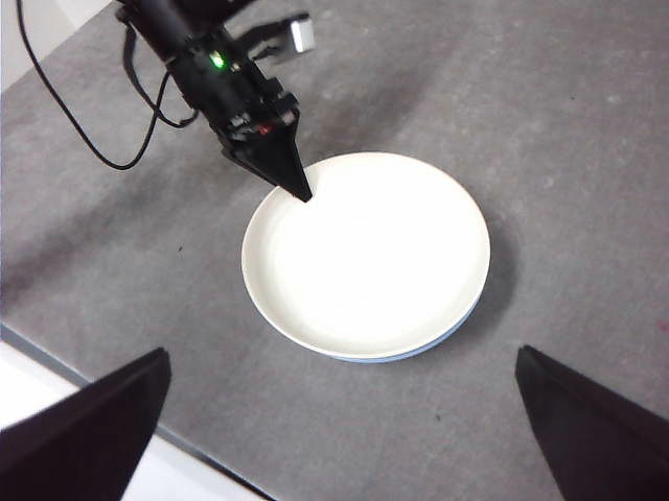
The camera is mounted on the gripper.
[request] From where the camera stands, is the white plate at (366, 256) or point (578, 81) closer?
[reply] Should be the white plate at (366, 256).
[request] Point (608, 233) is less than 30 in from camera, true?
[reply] Yep.
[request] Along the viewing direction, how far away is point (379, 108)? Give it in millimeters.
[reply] About 571 mm.
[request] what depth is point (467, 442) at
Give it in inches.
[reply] It's 13.9 in away.
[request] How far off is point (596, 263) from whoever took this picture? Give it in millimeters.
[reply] It's 414 mm away.
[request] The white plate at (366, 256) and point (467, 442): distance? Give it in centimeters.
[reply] My estimate is 17.6 cm.
